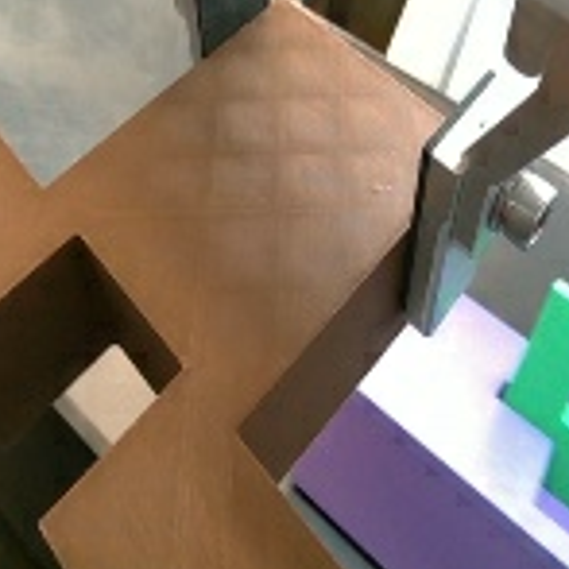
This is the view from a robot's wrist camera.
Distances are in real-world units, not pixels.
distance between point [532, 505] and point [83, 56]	38.9 centimetres
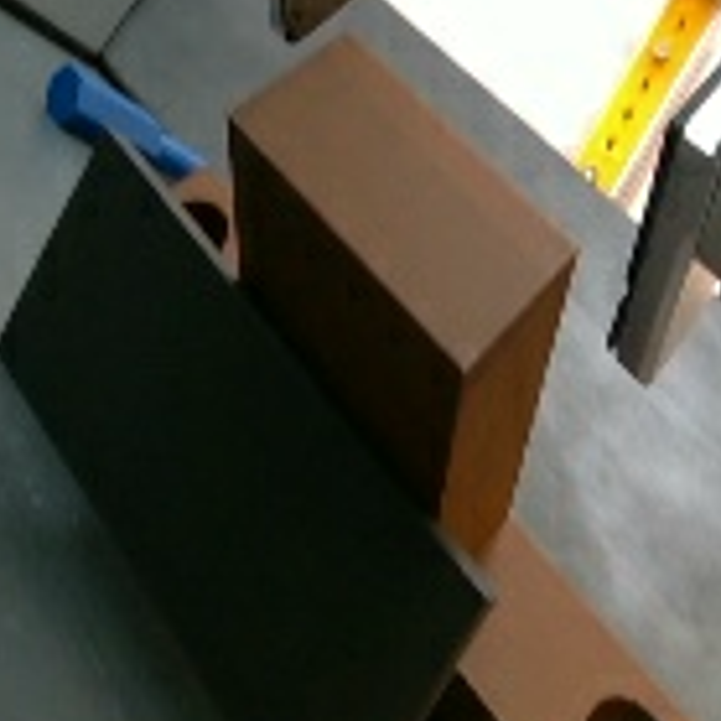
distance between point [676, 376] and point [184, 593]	33.3 centimetres
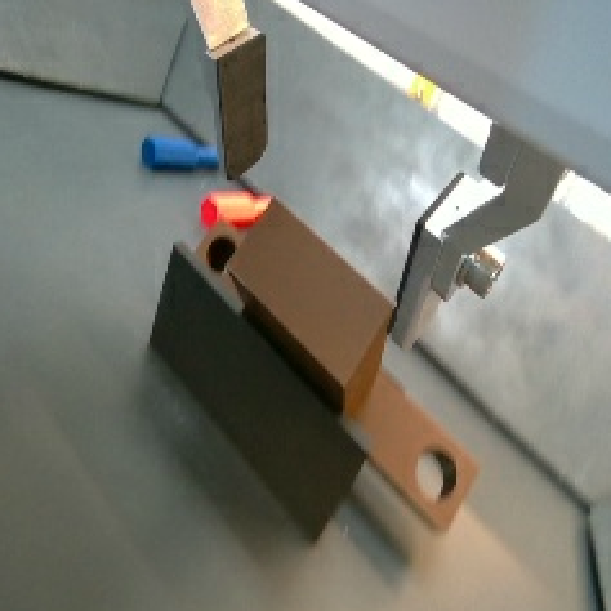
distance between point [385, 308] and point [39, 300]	17.5 centimetres
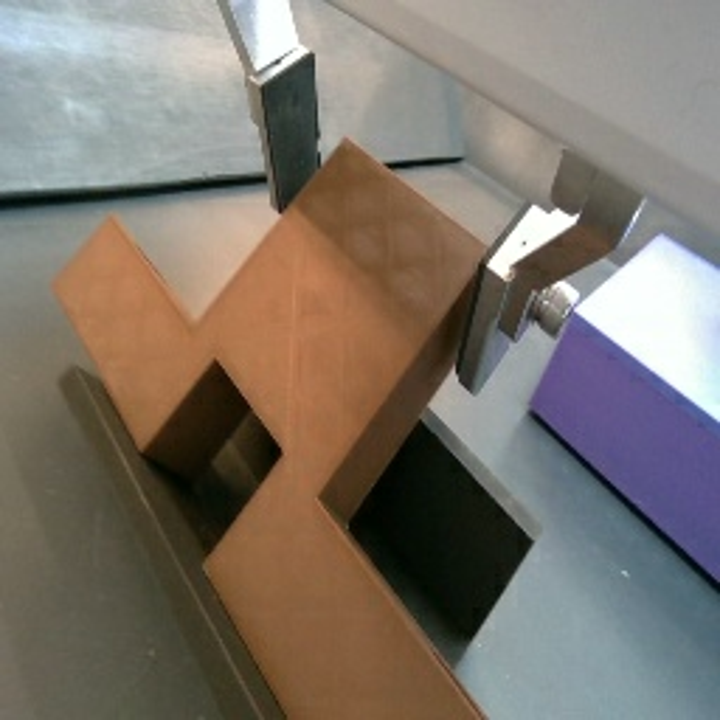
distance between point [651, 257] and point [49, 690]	38.6 centimetres
